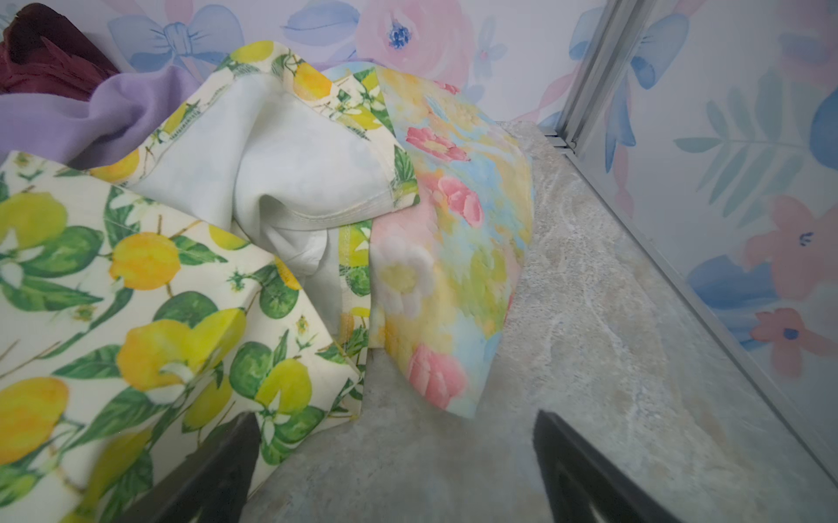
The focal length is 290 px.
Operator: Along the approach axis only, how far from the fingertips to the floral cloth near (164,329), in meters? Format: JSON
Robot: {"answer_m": 0.020}
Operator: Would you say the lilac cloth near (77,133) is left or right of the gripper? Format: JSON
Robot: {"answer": "left"}
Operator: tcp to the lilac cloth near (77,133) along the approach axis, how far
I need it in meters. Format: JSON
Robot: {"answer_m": 0.118}
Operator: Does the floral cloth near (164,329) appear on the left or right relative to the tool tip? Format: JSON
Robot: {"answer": "left"}
